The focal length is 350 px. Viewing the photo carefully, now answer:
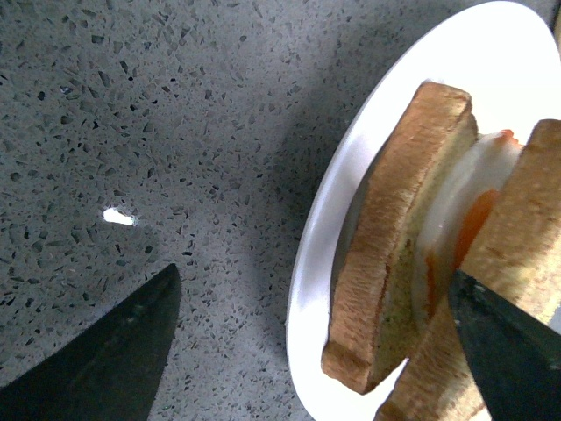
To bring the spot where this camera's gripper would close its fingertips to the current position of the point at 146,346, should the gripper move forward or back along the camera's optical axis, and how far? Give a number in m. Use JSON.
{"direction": "back", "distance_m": 0.022}

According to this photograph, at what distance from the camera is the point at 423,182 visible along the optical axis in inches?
4.52

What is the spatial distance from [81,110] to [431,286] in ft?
0.40

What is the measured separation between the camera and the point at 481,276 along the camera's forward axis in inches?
3.97

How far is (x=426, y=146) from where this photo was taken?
113 millimetres

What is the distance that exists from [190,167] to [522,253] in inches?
3.82

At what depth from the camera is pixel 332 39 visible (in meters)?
0.12

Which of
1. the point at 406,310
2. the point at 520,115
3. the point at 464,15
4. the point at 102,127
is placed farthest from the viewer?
the point at 520,115

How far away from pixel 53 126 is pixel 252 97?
0.182 feet

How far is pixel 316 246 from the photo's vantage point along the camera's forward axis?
0.10 metres

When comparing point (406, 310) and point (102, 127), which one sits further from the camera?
point (406, 310)

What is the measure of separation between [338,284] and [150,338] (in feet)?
0.23

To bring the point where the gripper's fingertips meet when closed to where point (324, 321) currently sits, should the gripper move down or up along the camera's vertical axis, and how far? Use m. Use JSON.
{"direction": "down", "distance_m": 0.021}

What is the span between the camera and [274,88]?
113 mm

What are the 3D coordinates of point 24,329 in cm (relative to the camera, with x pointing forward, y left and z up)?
(9.0, 6.6, -2.9)

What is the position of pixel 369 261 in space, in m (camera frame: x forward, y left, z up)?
(0.122, -0.031, -0.016)

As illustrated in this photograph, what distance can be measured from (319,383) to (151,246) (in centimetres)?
8.2

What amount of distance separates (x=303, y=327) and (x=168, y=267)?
4.8 cm

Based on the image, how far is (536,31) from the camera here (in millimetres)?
143

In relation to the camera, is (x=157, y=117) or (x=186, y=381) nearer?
(x=157, y=117)

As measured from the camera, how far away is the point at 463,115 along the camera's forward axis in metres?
0.11

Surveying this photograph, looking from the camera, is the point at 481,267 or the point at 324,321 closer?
the point at 481,267

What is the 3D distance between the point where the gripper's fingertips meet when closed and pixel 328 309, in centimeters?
3.5

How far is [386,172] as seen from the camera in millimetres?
120

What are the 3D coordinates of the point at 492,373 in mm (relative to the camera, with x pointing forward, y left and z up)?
(84, -51, -38)

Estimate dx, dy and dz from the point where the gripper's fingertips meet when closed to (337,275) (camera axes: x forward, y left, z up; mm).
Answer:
(26, -11, -4)

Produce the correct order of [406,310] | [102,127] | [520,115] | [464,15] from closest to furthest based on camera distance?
[102,127], [464,15], [406,310], [520,115]
